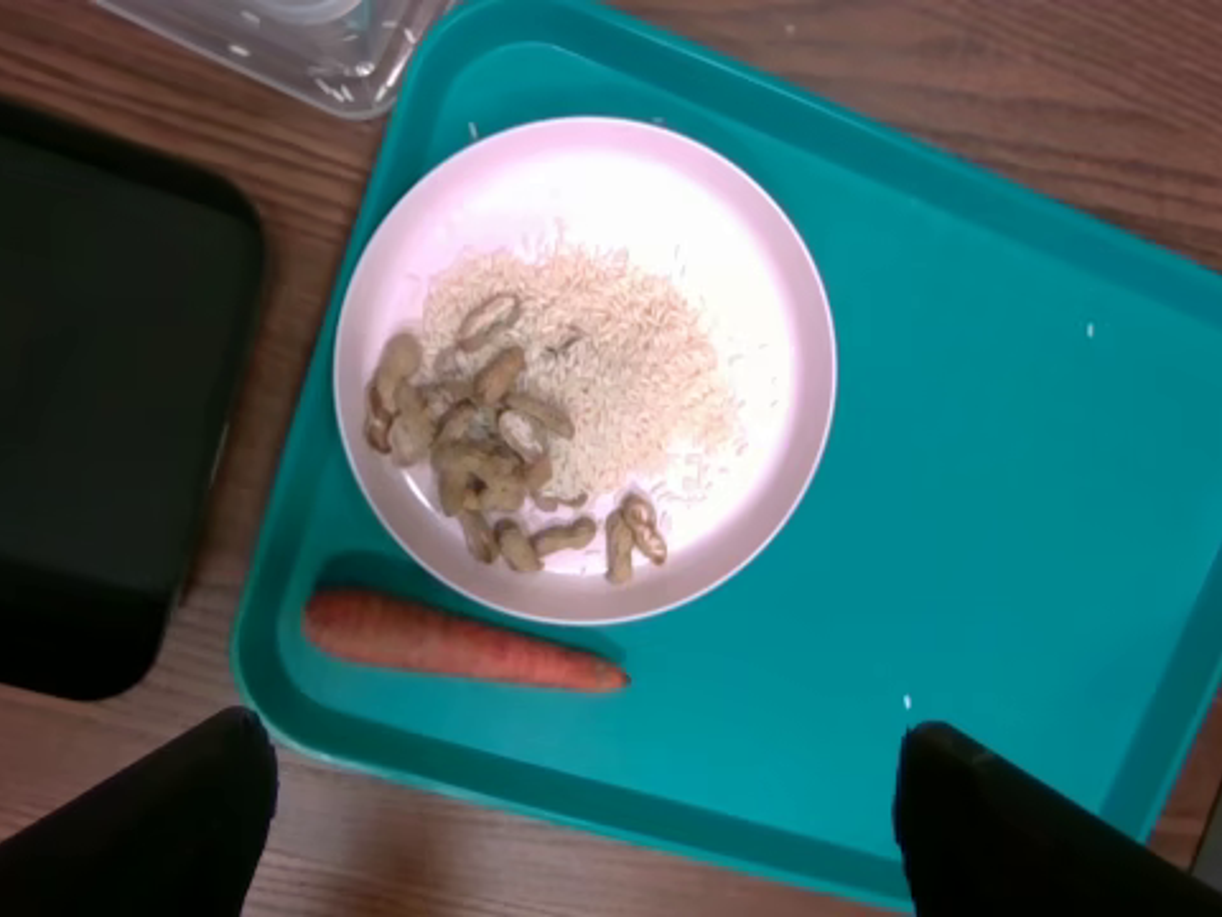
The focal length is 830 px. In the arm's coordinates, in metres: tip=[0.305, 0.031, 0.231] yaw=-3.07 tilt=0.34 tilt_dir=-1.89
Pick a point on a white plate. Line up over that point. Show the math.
White plate: at (599, 182)
Spot straight below the gripper: (509, 470)
Offset right in the image ≈ 0.034 m
Offset up in the image ≈ 0.105 m
Image right, in the arm's axes = (cos(yaw), sin(yaw)) = (cos(-3.07), sin(-3.07)) = (-0.997, -0.072)
Image up, in the arm's axes = (-sin(yaw), cos(yaw)) = (0.072, -0.997)
Move = offset right × image right + offset up × image up = 0.034 × (-0.997, -0.072) + 0.105 × (0.072, -0.997) = (-0.026, -0.107) m
Target = tip + move = (0.305, 0.031) + (-0.026, -0.107) = (0.279, -0.076) m
Length of the move = √((-0.026)² + (-0.107)²) = 0.110 m
Lined up to begin with (within 0.02 m)? 0.110 ≥ 0.02, so no
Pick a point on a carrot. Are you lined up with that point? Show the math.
Carrot: at (372, 627)
Spot straight below the gripper: (509, 470)
Offset right in the image ≈ -0.051 m
Offset up in the image ≈ -0.058 m
Image right, in the arm's axes = (cos(yaw), sin(yaw)) = (cos(-3.07), sin(-3.07)) = (-0.997, -0.072)
Image up, in the arm's axes = (-sin(yaw), cos(yaw)) = (0.072, -0.997)
Move = offset right × image right + offset up × image up = -0.051 × (-0.997, -0.072) + (-0.058) × (0.072, -0.997) = (0.047, 0.061) m
Target = tip + move = (0.305, 0.031) + (0.047, 0.061) = (0.352, 0.092) m
Length of the move = √(0.047² + 0.061²) = 0.077 m
Lined up (within 0.02 m)? 0.077 ≥ 0.02, so no
